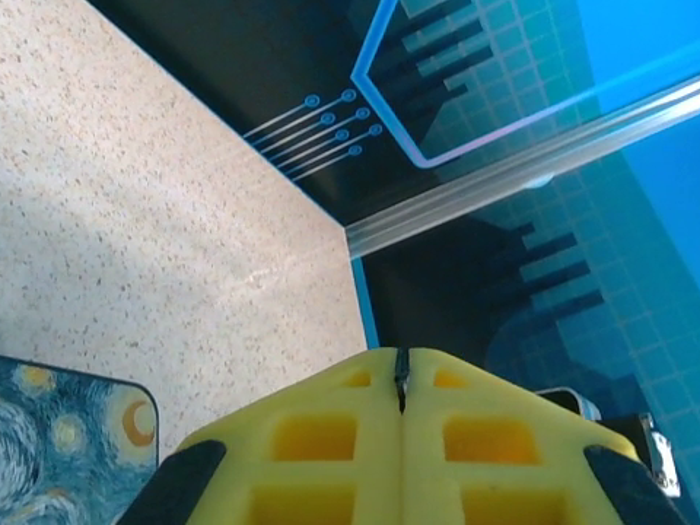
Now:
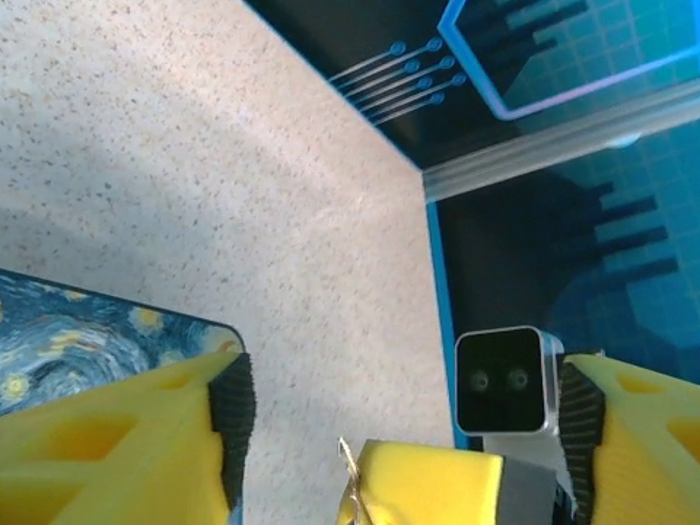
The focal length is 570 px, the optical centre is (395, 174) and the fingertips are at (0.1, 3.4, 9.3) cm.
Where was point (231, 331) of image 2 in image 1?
[140, 390]
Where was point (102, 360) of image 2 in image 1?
out of view
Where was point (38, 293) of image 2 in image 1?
out of view
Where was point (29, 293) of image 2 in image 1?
out of view
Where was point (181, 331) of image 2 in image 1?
[79, 392]
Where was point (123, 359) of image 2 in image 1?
[3, 427]
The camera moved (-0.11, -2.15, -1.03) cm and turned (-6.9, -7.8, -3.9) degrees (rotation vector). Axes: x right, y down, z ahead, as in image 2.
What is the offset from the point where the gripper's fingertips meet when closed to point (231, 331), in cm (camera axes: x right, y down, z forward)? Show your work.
In image 1: (140, 390)
Lens distortion: small
With the camera's turn undone = (140, 390) rotated by (6.9, 7.8, 3.9) degrees = (225, 292)
Shift in y = 292 - 331 = -39 px
Pixels from centre = 292 - 174 = 118 px
Depth = (focal length * move down - pixels from centre * move ahead) / shift = (570 * (-2.15) - 118 * (-1.03)) / (-39) = (-1225.5 - (-121.54)) / (-39) = -1103.96 / (-39) = 28.3 cm
Right of the camera = (x - centre x) * depth / focal length = (231 - 395) * 28.3 / 570 = -8.1 cm
Down from the camera = (y - centre y) * depth / focal length = (331 - 174) * 28.3 / 570 = 7.8 cm
From the fingertips = (right, down, depth) - fingertips = (-8.1, 7.8, 28.3) - (0.1, 3.4, 9.3) = (-8.2, 4.4, 19.0) cm
Between the fingers? no
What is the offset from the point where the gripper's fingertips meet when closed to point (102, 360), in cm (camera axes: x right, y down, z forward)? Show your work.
In image 1: out of view, so can't triangulate
Depth: about 22.3 cm
Right of the camera: about -11.6 cm
Down from the camera: about 7.4 cm
From the fingertips = (right, down, depth) - fingertips = (-11.6, 7.4, 22.3) - (0.1, 3.4, 9.3) = (-11.7, 4.0, 13.0) cm
Between the fingers? no
